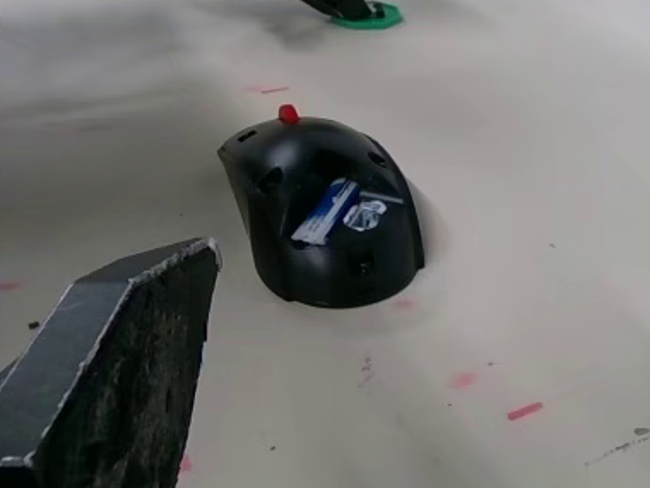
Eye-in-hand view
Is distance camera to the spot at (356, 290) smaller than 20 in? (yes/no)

Yes

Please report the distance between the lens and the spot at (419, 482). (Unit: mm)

Approximately 171 mm

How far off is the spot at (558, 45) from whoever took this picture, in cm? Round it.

Approximately 41 cm

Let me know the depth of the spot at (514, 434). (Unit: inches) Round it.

Approximately 7 in

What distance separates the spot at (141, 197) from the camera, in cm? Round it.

Approximately 28 cm

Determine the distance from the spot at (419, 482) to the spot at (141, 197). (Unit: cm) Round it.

Approximately 17 cm

